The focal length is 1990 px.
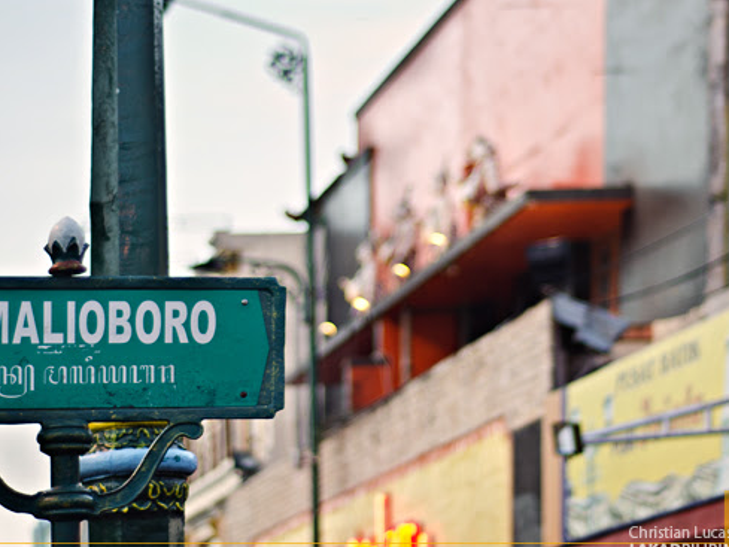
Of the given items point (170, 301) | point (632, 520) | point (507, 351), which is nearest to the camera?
point (170, 301)

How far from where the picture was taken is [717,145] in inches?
967

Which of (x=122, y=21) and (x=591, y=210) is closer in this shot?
(x=122, y=21)

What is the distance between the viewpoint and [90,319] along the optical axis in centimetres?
502

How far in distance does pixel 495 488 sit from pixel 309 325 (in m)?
6.44

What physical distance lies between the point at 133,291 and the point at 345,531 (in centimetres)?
3020

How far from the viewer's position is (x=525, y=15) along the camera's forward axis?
103 ft

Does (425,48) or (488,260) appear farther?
(425,48)

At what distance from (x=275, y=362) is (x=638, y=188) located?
22679mm

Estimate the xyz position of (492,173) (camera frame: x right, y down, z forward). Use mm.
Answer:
(2005, -1562, 31171)

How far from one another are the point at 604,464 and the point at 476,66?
12.6 meters

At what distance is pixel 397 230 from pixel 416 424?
5825 millimetres

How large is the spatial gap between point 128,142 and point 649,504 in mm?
16012

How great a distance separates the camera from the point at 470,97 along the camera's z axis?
34.0 meters

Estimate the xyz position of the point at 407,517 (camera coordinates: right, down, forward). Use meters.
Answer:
(0.68, 3.85, 31.37)

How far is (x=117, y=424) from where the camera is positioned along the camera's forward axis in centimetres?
579

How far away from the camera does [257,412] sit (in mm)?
5101

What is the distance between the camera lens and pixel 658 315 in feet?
86.5

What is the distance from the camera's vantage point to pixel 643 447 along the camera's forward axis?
70.2 feet

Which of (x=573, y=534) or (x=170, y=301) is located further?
(x=573, y=534)

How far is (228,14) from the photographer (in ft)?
105

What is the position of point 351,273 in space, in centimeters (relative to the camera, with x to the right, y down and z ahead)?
(-29, 0, 4278)

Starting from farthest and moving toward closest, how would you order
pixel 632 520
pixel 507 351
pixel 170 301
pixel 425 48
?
pixel 425 48
pixel 507 351
pixel 632 520
pixel 170 301
